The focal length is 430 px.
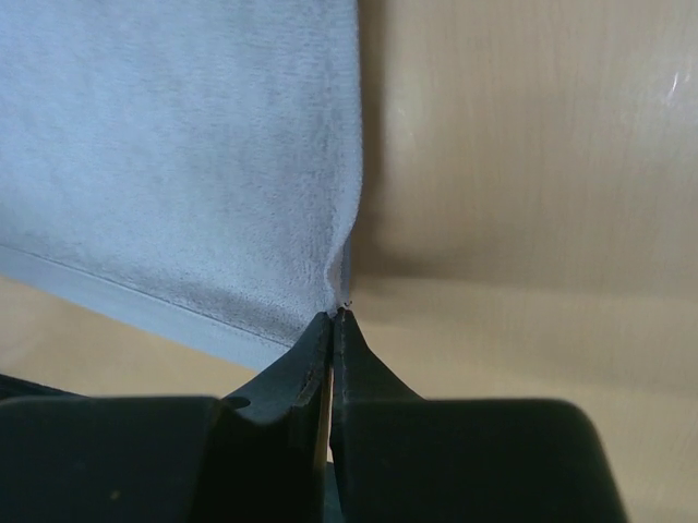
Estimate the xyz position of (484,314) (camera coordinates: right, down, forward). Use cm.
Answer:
(5.1, 1.9, 16.4)

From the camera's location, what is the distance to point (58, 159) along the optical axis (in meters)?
0.17

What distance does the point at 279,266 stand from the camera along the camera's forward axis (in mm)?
164

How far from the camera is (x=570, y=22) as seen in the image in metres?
0.10

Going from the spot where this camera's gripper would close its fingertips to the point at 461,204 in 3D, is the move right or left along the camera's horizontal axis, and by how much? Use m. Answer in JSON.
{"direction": "right", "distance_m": 0.041}

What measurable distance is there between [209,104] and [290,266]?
61 mm

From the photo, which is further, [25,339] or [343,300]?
[25,339]

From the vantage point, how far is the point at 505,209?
0.13 metres

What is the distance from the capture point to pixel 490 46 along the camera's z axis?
0.11m

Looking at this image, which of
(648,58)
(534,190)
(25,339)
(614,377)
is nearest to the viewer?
(648,58)

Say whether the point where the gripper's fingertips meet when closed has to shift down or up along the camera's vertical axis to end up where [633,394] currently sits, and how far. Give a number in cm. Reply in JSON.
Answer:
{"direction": "down", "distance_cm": 3.1}

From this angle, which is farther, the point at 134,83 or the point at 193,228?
the point at 193,228

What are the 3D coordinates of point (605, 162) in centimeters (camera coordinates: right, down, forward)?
(6.9, -2.8, 11.6)

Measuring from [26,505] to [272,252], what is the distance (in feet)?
0.44

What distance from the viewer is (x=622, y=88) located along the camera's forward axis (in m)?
0.10

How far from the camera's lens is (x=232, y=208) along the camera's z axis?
0.516 ft

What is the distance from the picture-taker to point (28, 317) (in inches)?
10.13

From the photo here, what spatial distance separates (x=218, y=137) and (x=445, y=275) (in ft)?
0.30

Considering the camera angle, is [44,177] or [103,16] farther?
[44,177]

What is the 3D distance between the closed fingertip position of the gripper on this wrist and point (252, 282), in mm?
46

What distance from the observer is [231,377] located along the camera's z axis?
22.6cm

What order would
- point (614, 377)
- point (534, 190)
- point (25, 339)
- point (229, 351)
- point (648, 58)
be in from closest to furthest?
point (648, 58) < point (534, 190) < point (614, 377) < point (229, 351) < point (25, 339)

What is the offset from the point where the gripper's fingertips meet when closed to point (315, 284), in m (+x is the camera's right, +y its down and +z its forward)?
(-0.008, -0.012, 0.010)

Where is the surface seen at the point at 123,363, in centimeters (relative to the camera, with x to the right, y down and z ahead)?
(-13.4, 5.8, 25.2)

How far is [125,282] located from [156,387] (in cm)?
8.1

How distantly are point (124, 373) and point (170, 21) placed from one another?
209 mm
